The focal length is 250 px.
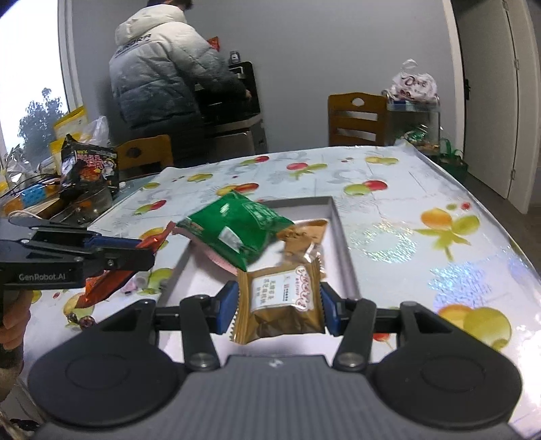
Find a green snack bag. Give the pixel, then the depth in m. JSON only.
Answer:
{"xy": [237, 230], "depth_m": 0.288}

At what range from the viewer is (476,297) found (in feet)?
0.64

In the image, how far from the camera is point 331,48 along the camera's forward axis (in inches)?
47.03

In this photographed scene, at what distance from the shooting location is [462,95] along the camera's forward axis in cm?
112.4

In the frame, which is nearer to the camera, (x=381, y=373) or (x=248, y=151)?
(x=381, y=373)

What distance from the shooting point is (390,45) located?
109.7cm

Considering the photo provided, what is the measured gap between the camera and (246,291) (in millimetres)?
142

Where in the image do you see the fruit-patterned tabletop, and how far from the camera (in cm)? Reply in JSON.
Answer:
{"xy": [423, 237], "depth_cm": 30.2}

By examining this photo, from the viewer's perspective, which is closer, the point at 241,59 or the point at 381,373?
the point at 381,373

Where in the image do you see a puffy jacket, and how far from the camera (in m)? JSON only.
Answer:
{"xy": [162, 74], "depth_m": 0.813}

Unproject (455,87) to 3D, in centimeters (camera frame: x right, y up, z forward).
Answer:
(115.2, 89.1, 111.2)

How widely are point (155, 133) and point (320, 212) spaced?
0.88 metres

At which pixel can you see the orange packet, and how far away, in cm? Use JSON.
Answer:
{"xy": [108, 281], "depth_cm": 15.7}

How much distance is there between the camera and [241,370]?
0.172 ft

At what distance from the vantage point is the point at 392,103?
1101 mm

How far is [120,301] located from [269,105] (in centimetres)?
146.5

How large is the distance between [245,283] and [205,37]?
1.74 meters

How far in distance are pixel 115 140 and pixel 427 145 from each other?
5.712ft

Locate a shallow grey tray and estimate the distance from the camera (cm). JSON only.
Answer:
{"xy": [342, 237], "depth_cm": 28.6}

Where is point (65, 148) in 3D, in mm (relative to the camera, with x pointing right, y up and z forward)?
(-666, 249, 560)

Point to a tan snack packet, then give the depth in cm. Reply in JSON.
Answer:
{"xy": [304, 237], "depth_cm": 28.9}

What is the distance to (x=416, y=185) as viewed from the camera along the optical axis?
435mm

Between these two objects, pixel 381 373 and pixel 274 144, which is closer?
pixel 381 373
